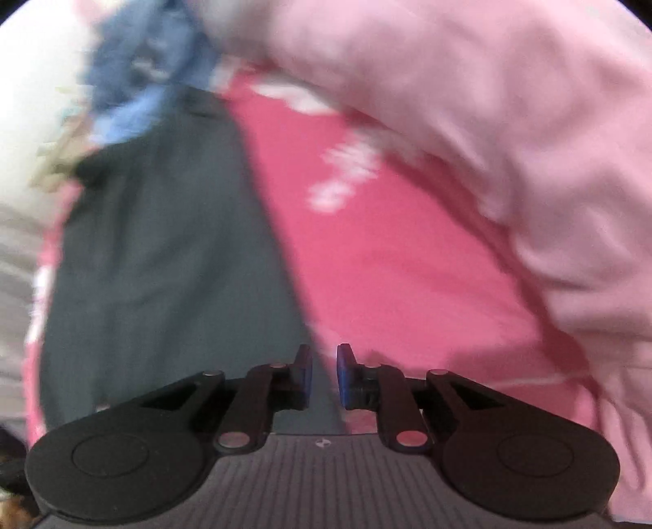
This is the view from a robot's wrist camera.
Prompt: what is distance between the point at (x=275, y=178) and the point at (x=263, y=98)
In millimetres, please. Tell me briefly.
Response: ~149 mm

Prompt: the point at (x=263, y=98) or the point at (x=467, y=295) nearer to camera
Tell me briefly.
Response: The nearer one is the point at (x=467, y=295).

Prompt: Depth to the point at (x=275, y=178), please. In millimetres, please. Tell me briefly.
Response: The point at (x=275, y=178) sits about 268 mm away.

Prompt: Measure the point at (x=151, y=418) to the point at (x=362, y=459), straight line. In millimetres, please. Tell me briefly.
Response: approx 51 mm

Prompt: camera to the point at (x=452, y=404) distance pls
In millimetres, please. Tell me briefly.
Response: Looks like 69 mm.

